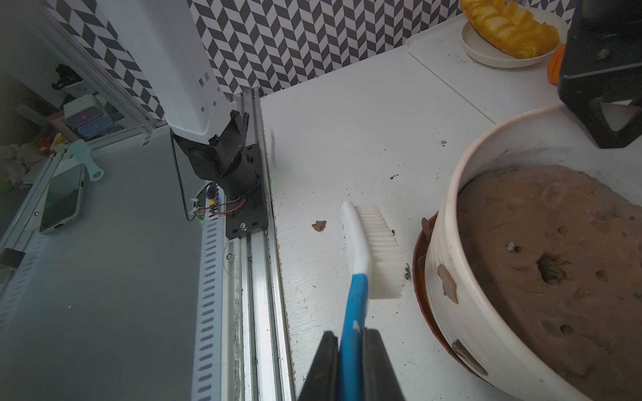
depth reading for the spot at <268, 247> ... 35.6 centimetres.
nearer of the spot at <519, 62> and the white brush at <361, 243> ... The white brush at <361, 243>.
camera-nearest of the spot at <237, 384> and the spot at <143, 331> ... The spot at <237, 384>.
the spot at <418, 96> camera depth ... 45.4 centimetres.
3D distance between the white brush at <361, 243> and the spot at <290, 165> ... 33.3 centimetres.
farther of the spot at <290, 165> and the spot at <274, 57> ... The spot at <274, 57>.
distance from the spot at <268, 247> to the spot at <237, 384> ... 16.4 centimetres.
